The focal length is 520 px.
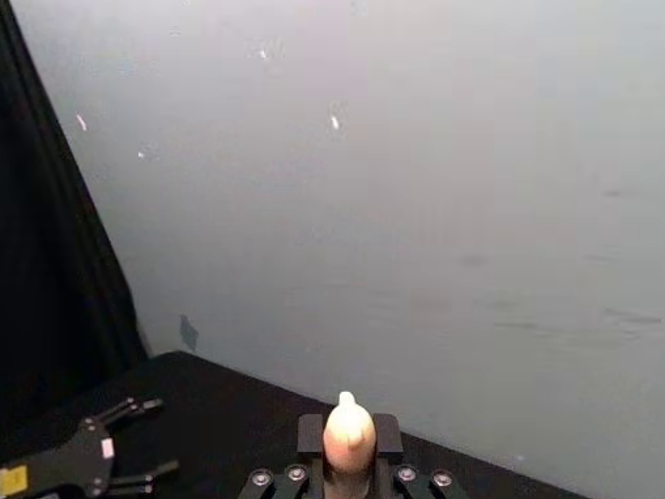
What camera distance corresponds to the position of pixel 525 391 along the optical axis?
0.463 metres

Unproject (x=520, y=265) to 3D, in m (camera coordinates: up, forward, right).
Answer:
(-0.014, 0.423, 0.154)

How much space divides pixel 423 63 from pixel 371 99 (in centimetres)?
6.4

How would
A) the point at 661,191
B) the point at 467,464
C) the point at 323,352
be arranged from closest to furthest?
the point at 661,191
the point at 467,464
the point at 323,352

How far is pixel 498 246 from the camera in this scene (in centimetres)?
43.1

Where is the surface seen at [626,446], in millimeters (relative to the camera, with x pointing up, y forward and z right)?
(-160, 413, 239)

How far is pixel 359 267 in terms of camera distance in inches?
21.90

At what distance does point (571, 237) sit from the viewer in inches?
15.18

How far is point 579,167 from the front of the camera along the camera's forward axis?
0.365 meters

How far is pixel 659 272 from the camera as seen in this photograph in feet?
1.155

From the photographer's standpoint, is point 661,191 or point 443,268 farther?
point 443,268

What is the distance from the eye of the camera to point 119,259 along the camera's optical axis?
3.382ft

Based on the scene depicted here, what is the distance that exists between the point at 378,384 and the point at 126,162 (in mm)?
560

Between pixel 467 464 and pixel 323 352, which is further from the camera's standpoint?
pixel 323 352

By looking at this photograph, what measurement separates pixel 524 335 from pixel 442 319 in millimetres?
83

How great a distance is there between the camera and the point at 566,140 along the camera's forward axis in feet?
1.197

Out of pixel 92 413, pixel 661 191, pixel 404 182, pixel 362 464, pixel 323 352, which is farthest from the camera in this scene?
pixel 92 413

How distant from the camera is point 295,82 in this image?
0.525 metres

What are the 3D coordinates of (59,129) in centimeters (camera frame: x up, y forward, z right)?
(22.9, 98.0, -52.4)

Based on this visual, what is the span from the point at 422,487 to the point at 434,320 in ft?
1.276

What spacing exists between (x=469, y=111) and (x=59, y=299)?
920 mm

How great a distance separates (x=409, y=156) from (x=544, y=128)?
0.399 feet
